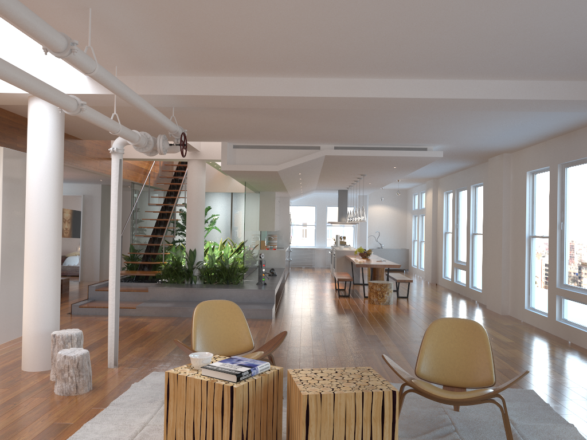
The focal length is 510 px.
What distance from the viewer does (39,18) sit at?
2559 mm

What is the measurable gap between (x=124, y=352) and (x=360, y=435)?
3.60 m

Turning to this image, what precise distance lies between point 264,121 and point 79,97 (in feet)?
7.22

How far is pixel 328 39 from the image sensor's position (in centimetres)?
373

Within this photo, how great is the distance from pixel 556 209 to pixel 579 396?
10.6 feet

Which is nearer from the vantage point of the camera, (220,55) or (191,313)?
(220,55)

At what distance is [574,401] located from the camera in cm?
425

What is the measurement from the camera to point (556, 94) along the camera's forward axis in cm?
466

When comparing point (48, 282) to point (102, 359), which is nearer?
point (48, 282)

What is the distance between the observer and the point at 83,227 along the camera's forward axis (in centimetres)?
1231

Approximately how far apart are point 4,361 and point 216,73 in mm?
3589

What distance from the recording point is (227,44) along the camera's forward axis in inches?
153

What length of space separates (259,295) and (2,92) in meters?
4.84

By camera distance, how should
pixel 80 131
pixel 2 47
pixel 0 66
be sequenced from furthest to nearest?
1. pixel 80 131
2. pixel 2 47
3. pixel 0 66

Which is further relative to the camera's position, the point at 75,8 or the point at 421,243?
the point at 421,243

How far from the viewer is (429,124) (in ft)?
20.5

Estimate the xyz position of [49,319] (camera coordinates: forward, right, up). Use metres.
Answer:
(4.87, -2.34, -0.96)

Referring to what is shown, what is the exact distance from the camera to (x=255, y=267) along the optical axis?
1202 centimetres

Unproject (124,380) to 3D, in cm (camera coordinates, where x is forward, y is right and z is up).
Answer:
(460, -153, -145)

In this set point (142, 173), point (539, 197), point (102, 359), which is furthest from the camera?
point (142, 173)

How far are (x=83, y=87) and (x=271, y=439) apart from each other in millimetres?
3558

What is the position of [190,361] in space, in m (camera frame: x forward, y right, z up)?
(5.28, -1.07, -1.47)

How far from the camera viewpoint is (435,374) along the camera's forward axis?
3724 mm
